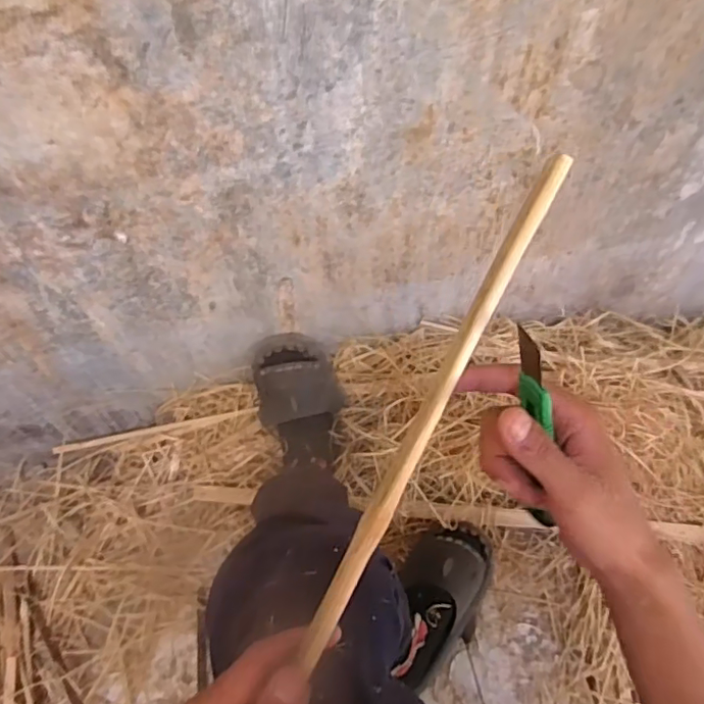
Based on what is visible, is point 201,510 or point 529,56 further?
point 201,510

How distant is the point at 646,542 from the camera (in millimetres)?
341

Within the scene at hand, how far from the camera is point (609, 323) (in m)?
1.024

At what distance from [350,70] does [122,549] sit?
0.854 metres

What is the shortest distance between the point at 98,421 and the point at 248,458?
27.2 cm

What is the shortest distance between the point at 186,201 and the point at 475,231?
40.7cm

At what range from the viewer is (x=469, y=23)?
57.7 centimetres

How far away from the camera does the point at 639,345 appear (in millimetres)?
1046

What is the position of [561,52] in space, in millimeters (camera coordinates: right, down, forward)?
(230, -329, 626)

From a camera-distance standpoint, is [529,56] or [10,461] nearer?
[529,56]

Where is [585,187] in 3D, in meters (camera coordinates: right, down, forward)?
(0.318, -0.224, 0.778)

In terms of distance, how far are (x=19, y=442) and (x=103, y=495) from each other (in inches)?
7.07

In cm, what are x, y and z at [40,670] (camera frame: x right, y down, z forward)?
(-48.3, 49.4, 88.5)

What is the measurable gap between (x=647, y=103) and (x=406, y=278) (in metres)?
0.388

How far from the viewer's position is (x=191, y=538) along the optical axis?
1007mm

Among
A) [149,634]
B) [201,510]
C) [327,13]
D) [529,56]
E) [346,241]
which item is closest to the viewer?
[327,13]

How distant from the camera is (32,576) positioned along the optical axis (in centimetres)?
94.1

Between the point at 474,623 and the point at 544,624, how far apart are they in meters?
0.122

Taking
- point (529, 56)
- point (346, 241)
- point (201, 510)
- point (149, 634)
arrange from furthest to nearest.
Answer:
point (201, 510) → point (149, 634) → point (346, 241) → point (529, 56)

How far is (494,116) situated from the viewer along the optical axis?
2.233ft

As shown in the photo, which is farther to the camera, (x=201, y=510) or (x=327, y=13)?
(x=201, y=510)

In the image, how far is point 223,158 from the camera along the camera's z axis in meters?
0.645

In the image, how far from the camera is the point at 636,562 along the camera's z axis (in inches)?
13.13
